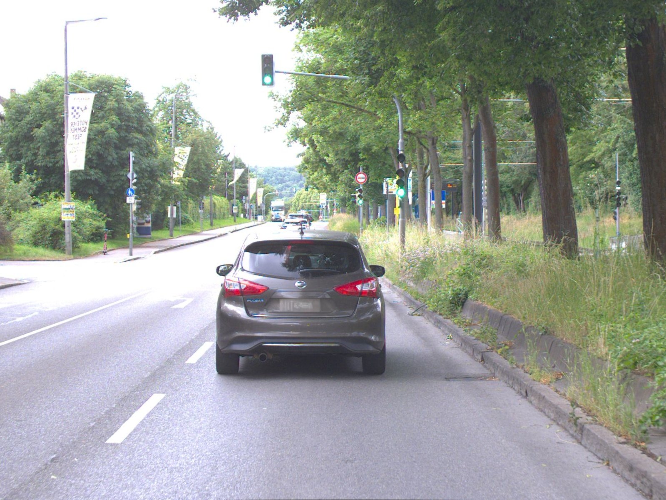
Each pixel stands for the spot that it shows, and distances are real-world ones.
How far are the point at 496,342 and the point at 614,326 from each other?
3.69 m

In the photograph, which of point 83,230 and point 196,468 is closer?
point 196,468

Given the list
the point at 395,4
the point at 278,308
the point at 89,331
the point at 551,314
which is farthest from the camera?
the point at 395,4

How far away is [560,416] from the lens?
11330mm

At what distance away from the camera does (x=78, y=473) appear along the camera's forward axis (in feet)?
29.4

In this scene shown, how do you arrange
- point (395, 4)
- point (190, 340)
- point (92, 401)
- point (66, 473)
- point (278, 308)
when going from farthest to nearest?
point (395, 4), point (190, 340), point (278, 308), point (92, 401), point (66, 473)

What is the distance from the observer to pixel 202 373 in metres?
15.2

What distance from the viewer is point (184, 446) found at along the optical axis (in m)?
10.1

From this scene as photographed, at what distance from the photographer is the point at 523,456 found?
9697 millimetres

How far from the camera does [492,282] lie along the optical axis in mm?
21481

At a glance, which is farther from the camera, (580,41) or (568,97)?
(568,97)

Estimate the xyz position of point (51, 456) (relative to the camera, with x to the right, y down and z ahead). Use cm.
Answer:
(-189, 137, 957)

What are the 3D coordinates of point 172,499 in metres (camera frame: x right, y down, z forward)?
(-0.92, 1.42, 8.19)

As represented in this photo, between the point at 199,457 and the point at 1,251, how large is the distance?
5363 centimetres

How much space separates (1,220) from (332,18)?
124 ft

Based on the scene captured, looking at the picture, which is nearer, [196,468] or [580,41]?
[196,468]

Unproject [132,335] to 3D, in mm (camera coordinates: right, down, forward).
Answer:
(-2840, 1196, 20178)

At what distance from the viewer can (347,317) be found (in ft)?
45.8

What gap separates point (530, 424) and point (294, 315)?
3.43 meters

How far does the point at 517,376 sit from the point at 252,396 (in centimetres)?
267

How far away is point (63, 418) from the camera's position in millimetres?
11345

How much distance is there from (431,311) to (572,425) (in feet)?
48.8

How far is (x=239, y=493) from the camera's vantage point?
831 centimetres
